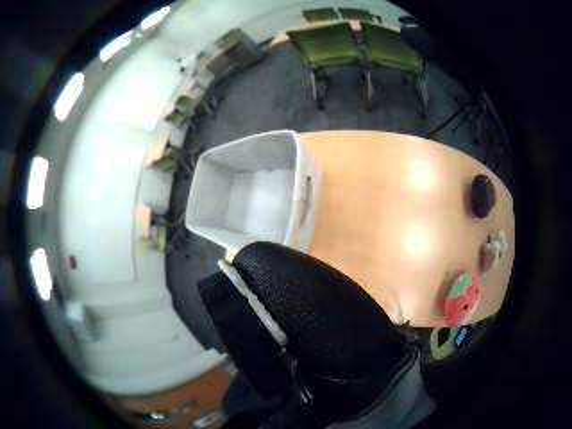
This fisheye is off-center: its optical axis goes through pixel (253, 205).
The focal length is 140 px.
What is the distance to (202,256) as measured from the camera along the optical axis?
172.2cm

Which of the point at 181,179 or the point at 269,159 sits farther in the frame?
the point at 181,179

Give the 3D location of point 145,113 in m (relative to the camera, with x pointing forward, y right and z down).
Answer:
(1.862, -2.068, -1.755)

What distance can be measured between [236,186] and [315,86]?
1356mm

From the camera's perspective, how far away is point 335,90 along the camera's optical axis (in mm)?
988

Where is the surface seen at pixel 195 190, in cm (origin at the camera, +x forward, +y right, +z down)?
(40.7, -18.0, -4.6)

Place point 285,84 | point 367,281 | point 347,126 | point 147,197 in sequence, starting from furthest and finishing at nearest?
point 147,197, point 285,84, point 347,126, point 367,281

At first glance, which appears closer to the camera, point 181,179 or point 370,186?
point 370,186

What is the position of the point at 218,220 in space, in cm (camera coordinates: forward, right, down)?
(48.0, -12.4, 5.5)

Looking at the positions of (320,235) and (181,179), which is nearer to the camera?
(320,235)

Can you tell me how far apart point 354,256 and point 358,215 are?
0.096 m

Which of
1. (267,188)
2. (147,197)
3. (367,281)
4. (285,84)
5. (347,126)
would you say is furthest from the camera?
(147,197)

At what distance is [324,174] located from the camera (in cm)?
33.4

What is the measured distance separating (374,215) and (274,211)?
0.830 ft

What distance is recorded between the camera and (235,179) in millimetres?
498

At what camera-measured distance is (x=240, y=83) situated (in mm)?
1933

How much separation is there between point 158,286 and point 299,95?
4.002 metres

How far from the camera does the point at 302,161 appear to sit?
0.209 m

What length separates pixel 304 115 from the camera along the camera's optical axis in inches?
45.54

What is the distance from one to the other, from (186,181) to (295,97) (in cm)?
201.3

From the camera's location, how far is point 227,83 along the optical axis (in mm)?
2206

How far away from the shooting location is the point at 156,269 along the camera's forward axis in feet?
7.437

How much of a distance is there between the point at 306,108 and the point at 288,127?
28.8 centimetres
